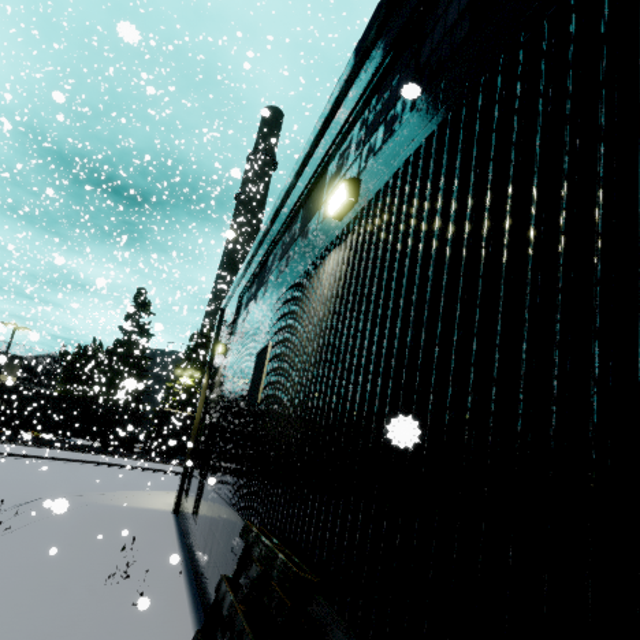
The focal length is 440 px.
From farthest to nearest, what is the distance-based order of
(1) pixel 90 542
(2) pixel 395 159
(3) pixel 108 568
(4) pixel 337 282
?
1. (1) pixel 90 542
2. (3) pixel 108 568
3. (4) pixel 337 282
4. (2) pixel 395 159

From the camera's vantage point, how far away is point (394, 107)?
4.87 meters

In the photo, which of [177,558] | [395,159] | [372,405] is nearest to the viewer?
[372,405]

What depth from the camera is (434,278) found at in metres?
2.80

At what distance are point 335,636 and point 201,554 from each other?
654cm

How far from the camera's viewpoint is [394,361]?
9.79ft

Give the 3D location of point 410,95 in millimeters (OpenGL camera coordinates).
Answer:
(796, 1958, -4032)

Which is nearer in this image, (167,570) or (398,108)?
(398,108)

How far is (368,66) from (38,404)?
1619 inches

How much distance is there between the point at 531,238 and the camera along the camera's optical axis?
82.0 inches

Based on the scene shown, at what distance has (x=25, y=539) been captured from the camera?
8780mm

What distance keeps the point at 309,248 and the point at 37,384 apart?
56208mm

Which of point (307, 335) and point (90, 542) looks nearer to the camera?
point (307, 335)

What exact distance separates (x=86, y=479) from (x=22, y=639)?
18.7m

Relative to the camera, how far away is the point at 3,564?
718 cm

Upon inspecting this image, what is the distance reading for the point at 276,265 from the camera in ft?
30.6

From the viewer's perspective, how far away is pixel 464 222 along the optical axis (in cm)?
266

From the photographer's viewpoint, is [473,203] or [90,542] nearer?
[473,203]

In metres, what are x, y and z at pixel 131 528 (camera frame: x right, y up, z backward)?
(-5.16, -5.72, -11.46)

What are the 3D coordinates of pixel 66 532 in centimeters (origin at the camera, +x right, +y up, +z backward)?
(-604, -506, -988)

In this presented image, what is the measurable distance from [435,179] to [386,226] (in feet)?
2.28

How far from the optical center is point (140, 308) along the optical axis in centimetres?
5482

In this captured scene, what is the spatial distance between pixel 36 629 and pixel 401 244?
643cm
